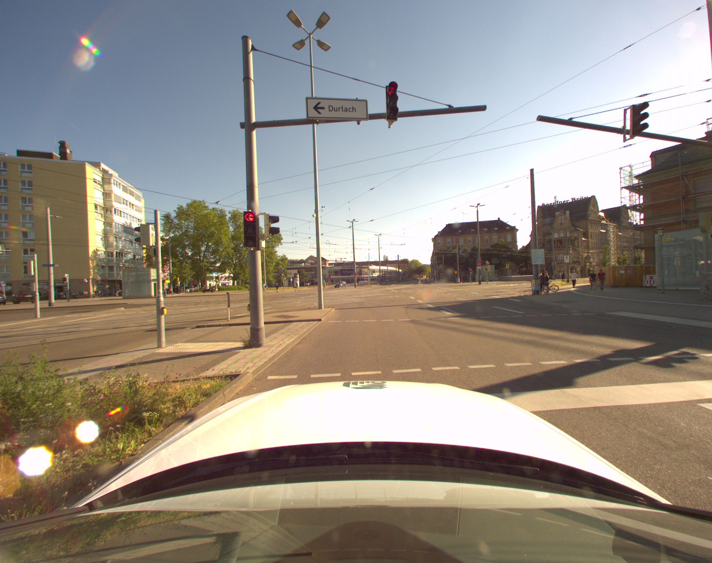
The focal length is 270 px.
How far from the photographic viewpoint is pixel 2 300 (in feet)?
113

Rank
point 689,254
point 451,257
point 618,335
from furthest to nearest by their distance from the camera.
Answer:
point 451,257 > point 689,254 > point 618,335

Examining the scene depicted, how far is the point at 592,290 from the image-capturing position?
2272cm

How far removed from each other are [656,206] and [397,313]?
31420 millimetres

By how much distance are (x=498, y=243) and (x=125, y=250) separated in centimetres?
9079

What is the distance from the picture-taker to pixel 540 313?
11840 millimetres

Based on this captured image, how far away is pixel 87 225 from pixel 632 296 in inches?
2762

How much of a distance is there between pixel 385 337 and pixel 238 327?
5468 millimetres

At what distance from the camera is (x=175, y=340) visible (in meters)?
7.68

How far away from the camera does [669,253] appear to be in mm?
19465

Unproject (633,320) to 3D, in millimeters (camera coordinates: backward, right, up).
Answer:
(-9748, 9973, -1448)

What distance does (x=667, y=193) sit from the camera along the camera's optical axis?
25.3 metres

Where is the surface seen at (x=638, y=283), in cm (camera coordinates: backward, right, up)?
(-2453, 2552, -30)

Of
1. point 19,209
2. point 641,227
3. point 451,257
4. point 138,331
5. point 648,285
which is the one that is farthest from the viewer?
point 451,257

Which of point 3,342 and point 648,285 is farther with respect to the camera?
point 648,285

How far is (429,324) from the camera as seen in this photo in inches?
362

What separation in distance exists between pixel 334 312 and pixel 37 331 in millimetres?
11499

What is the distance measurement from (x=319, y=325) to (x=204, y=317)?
287 inches

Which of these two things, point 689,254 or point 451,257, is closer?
point 689,254

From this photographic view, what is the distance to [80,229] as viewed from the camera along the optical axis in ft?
147

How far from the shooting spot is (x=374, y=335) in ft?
24.5

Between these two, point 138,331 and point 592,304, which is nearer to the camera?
point 138,331

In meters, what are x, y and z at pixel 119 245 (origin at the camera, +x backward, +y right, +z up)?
(-51.75, -47.01, 6.55)
